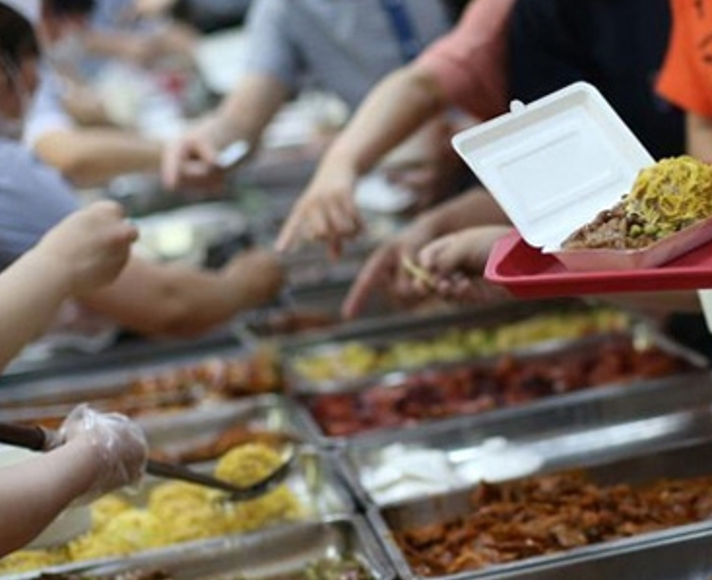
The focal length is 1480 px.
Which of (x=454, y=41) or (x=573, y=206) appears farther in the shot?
(x=454, y=41)

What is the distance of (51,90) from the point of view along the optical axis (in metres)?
5.41

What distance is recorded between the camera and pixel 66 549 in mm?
2565

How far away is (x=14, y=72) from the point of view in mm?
3166

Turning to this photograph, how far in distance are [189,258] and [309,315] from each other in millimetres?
820

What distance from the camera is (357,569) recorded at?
2394 millimetres

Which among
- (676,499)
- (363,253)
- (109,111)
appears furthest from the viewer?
(109,111)

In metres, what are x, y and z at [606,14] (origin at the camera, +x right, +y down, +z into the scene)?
(0.54, -0.59, 3.15)

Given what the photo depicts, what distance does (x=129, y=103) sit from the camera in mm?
8109

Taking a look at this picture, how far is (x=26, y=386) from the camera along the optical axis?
3883 millimetres

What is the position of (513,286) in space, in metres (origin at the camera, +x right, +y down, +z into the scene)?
(0.17, 0.00, 1.62)

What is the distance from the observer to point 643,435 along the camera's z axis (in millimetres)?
2955

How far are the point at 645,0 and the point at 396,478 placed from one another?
1.14 metres

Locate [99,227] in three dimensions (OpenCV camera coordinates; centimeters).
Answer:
(-41, -10, 235)

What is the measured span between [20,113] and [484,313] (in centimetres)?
133

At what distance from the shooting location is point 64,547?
2.56 metres

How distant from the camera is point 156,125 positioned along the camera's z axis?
8016mm

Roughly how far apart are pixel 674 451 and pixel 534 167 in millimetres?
958

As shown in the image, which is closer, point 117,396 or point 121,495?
point 121,495

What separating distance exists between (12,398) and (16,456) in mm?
1372

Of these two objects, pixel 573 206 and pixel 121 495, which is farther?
pixel 121 495

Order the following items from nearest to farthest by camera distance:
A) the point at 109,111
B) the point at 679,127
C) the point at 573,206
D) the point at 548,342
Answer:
the point at 573,206, the point at 679,127, the point at 548,342, the point at 109,111

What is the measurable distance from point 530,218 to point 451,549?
0.78 m
